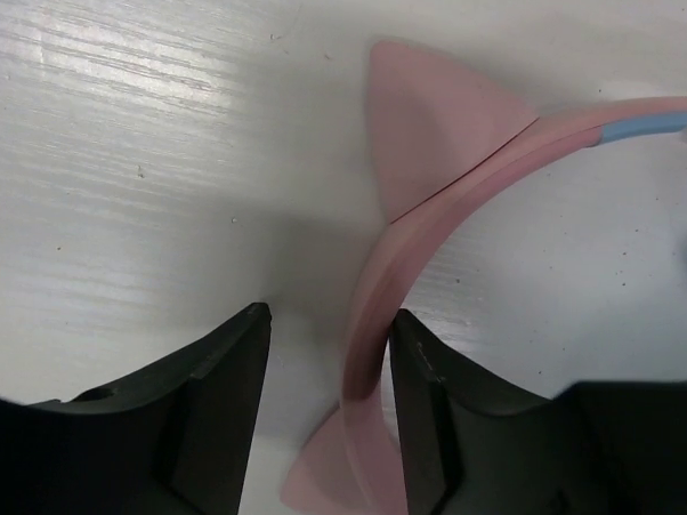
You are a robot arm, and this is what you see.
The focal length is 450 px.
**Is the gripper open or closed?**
The gripper is open, with a gap between its two fingers.

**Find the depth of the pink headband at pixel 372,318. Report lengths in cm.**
13.4 centimeters

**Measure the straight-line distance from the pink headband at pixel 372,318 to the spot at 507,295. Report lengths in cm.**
5.6 centimeters

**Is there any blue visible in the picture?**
Yes, a small part.

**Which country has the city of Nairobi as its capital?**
Nairobi is the capital of Kenya.

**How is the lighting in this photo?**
Rather dim, with some glare at upper left.

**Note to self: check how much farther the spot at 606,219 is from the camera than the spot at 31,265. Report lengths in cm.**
2.2 centimeters

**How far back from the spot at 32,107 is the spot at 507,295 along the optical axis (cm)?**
4.0 centimeters

